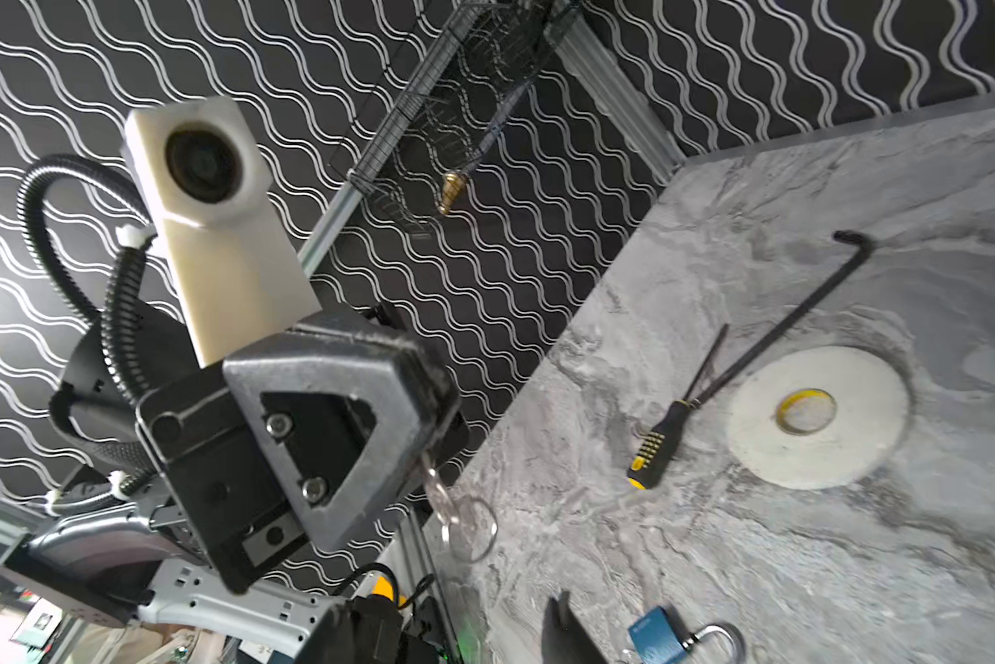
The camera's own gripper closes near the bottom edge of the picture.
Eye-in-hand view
jaw alignment to the padlock at pixel x=660, y=645	right by 173 millimetres, down by 245 millimetres
the black-and-yellow screwdriver at pixel x=651, y=459 lateral offset from jaws	right by 205 millimetres
end effector to the black-and-yellow screwdriver at pixel x=651, y=459 axial	284 millimetres
depth of the padlock at pixel x=660, y=645	345 millimetres
